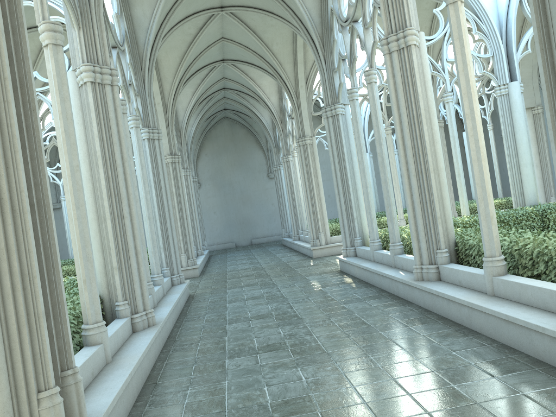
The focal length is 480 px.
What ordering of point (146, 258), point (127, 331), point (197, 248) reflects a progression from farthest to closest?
1. point (197, 248)
2. point (146, 258)
3. point (127, 331)

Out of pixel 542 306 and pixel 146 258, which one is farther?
pixel 146 258

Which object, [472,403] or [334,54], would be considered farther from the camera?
[334,54]

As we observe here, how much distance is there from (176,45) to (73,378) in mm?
13116

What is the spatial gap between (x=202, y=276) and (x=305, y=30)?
8.14 metres

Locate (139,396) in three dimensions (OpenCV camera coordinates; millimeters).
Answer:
(-1448, 1963, 5025)

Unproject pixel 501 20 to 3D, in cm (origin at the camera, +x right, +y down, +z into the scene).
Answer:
(583, -490, 1253)

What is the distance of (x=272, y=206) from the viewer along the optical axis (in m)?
29.0

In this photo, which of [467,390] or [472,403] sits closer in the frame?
[472,403]

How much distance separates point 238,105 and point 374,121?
53.2 feet

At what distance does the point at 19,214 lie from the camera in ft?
9.91

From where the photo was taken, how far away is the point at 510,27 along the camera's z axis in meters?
12.3

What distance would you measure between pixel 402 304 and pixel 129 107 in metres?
6.51

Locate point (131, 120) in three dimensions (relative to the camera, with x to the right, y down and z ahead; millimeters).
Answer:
(-2951, -1780, 9712)

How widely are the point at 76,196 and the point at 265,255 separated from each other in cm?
1504

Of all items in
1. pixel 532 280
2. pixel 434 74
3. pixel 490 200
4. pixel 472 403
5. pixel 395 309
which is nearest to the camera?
pixel 472 403

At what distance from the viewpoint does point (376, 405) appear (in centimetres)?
395

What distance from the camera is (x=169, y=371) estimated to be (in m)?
5.74

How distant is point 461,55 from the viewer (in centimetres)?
564

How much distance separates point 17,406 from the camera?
2.91 m

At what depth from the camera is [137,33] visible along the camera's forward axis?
1101 cm

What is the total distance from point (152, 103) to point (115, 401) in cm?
863

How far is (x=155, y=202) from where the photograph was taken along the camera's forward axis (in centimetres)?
1110
